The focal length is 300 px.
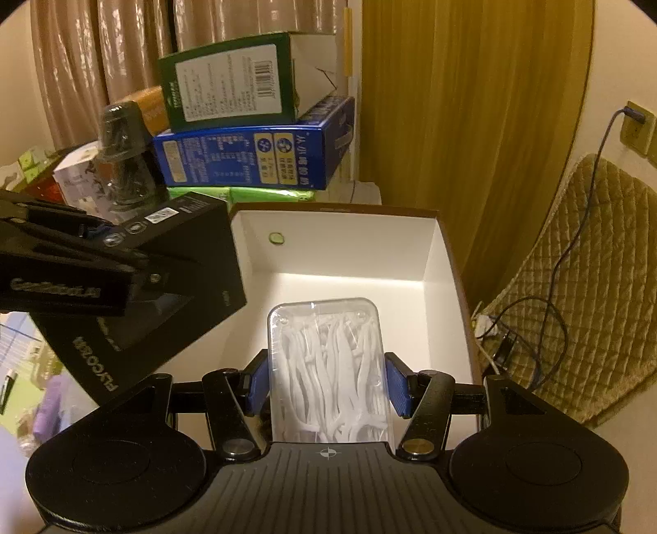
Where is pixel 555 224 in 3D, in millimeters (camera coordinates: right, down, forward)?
(483, -130, 513)

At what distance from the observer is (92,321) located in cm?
11.0

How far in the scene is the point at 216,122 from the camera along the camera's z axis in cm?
36.0

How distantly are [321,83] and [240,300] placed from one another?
15.47 inches

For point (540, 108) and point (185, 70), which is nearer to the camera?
point (185, 70)

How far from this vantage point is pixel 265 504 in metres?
0.04

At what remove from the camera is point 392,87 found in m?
0.47

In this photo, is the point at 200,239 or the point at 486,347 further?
the point at 486,347

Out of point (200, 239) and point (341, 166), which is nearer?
point (200, 239)

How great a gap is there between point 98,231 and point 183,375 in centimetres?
15.7

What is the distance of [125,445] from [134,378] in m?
0.11

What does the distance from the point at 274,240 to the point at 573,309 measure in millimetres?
557

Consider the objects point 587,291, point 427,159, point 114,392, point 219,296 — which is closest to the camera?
point 114,392

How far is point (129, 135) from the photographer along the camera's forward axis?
36.8 cm

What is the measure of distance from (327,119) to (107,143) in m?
0.35

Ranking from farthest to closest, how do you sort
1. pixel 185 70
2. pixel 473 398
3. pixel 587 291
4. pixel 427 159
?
pixel 427 159 > pixel 587 291 > pixel 185 70 > pixel 473 398

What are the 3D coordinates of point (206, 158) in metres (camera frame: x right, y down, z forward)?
(-0.176, -0.186, 0.398)

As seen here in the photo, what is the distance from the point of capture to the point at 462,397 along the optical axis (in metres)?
0.08

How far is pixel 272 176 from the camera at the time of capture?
0.40 metres

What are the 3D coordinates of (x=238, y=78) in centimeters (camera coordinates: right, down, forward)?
(-11.1, -25.8, 30.9)

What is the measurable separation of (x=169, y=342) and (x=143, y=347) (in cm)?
1.8

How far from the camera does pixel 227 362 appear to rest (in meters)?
0.33

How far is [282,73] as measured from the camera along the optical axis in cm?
29.8
